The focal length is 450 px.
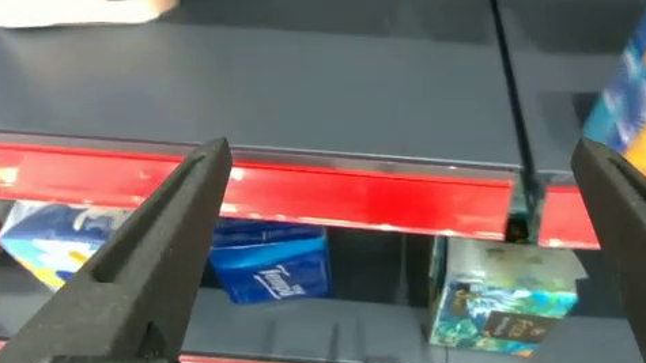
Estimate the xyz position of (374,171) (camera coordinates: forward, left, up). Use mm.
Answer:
(280, -33, 6)

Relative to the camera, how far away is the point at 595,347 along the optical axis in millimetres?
586

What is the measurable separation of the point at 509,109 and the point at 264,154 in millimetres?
170

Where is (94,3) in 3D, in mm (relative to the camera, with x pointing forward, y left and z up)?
(376, 184, 145)

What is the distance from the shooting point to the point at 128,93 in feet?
1.098

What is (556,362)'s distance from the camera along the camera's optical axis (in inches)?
22.91

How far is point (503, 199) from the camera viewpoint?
0.269 metres

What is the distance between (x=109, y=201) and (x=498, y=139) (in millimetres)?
258

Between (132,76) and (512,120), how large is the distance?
278 millimetres

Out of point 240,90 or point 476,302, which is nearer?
point 240,90

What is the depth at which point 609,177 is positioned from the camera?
0.340 feet

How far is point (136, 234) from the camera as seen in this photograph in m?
0.093

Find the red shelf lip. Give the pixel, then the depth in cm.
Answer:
(366, 189), 27.8 cm

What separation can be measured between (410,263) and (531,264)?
0.257m

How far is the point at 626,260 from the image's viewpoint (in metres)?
0.096

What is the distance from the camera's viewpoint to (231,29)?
38.1 centimetres

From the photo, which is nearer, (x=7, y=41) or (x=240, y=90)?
(x=240, y=90)

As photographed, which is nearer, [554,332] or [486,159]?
[486,159]
